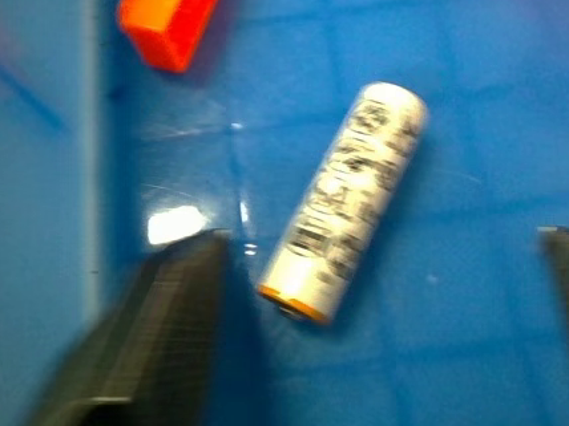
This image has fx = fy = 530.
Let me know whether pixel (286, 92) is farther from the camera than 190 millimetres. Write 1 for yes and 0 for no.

0

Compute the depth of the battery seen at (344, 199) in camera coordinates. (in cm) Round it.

roughly 10 centimetres

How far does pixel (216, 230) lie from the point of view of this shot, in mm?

roughly 103 millimetres

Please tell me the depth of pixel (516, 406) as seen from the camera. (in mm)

roughly 91 millimetres

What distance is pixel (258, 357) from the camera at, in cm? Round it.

roughly 10 centimetres

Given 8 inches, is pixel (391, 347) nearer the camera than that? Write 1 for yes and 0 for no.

1

